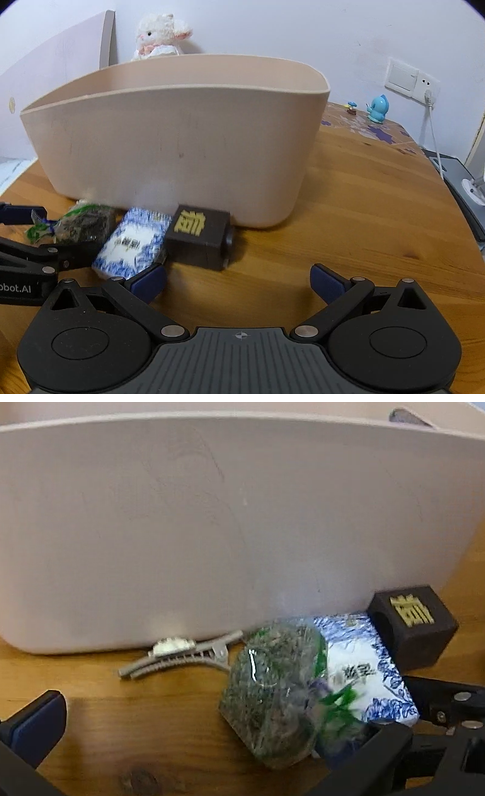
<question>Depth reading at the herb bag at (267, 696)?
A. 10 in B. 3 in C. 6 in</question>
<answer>C. 6 in</answer>
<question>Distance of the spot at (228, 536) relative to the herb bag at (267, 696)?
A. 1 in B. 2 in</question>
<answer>B. 2 in</answer>
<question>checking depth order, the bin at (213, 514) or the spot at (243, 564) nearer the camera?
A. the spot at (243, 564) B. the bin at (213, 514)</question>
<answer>B. the bin at (213, 514)</answer>
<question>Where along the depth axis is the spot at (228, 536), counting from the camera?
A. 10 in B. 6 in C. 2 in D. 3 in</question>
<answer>B. 6 in</answer>
